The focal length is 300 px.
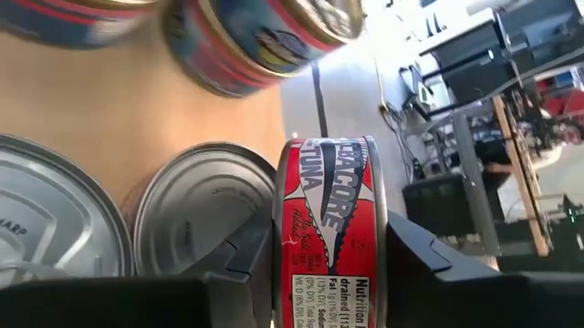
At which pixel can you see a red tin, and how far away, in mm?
(328, 229), 82 mm

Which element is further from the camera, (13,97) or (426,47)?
(426,47)

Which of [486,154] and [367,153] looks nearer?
[367,153]

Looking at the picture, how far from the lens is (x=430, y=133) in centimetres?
299.6

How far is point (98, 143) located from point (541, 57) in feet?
10.599

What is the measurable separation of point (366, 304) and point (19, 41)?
157mm

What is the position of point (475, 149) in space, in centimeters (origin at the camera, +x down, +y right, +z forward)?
(-12.7, 152.4, 251.2)

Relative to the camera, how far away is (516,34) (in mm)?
2659

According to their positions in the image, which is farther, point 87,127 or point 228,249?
point 87,127

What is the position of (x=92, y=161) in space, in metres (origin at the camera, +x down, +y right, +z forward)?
(-0.001, -0.085, 0.123)

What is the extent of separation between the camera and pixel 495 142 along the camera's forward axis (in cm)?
244.2

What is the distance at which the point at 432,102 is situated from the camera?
130.68 inches

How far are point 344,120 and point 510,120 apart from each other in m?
1.445

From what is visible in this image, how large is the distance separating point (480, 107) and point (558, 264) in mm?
1348

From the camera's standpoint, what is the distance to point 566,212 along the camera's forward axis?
2.238 metres

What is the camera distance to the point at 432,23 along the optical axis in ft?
11.976

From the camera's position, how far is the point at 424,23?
12.210ft

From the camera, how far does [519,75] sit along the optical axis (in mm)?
2471
